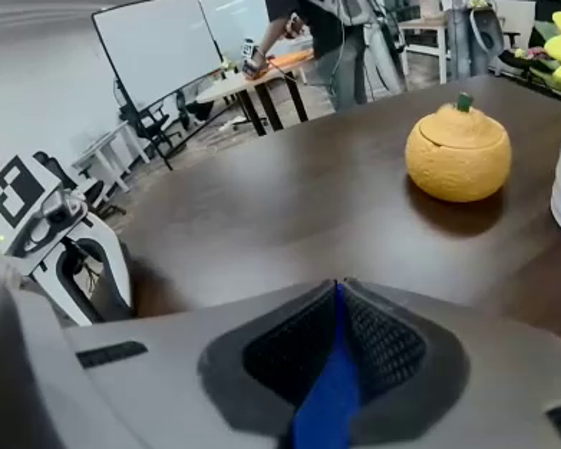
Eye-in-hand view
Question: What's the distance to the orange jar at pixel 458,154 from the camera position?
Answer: 11.7 cm.

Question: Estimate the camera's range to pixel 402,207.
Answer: 17.7 cm.

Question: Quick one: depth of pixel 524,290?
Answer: 8.8 cm.

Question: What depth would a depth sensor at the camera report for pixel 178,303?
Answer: 21.5 cm.

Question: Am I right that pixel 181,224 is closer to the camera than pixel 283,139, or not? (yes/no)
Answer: Yes.

